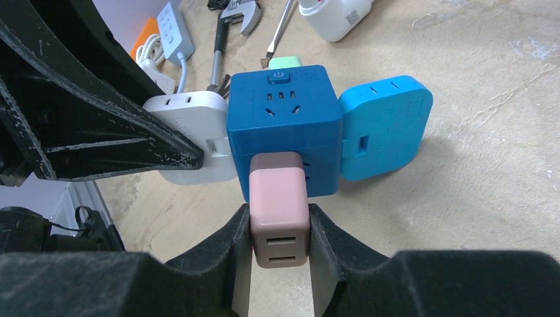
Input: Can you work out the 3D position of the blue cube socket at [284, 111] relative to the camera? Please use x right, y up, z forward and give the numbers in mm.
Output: (0, 25, 143)
